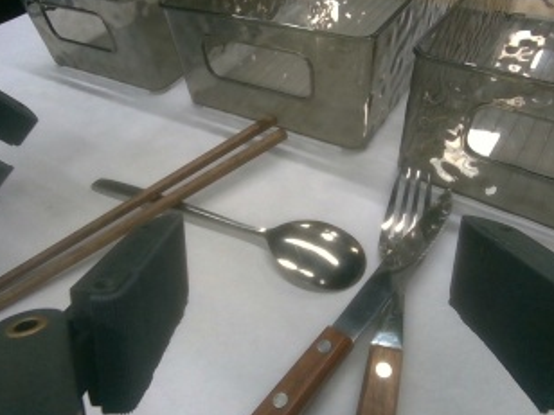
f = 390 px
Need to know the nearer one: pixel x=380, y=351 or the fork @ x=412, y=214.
pixel x=380, y=351
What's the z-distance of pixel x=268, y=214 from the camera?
about 23 centimetres
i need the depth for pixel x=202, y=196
about 24 centimetres
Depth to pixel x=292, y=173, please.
about 25 centimetres
